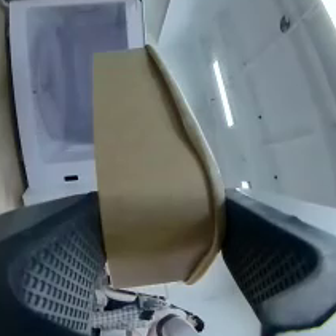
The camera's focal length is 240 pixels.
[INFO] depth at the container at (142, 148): 11 cm
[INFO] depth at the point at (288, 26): 215 cm
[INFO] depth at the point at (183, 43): 494 cm
